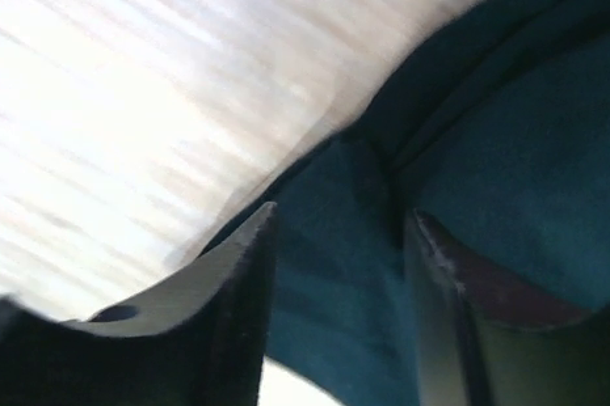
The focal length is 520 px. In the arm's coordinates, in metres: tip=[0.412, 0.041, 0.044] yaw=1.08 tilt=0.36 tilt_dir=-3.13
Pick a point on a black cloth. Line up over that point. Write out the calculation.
Black cloth: pixel (581, 126)
Going straight down, the gripper lands at: (359, 170)
Offset right in the image ≈ 0.065 m
Offset up in the image ≈ 0.025 m
Image right, in the arm's axes = (cos(yaw), sin(yaw)) = (cos(1.08), sin(1.08)) = (0.471, 0.882)
Image up, in the arm's axes = (-sin(yaw), cos(yaw)) = (-0.882, 0.471)
Move = offset right × image right + offset up × image up = 0.065 × (0.471, 0.882) + 0.025 × (-0.882, 0.471) = (0.009, 0.069) m
Target = tip + move = (0.412, 0.041) + (0.009, 0.069) = (0.421, 0.110) m
Distance to move = √(0.009² + 0.069²) = 0.070 m
Lined up before moving (within 0.02 m)? 0.070 ≥ 0.02, so no
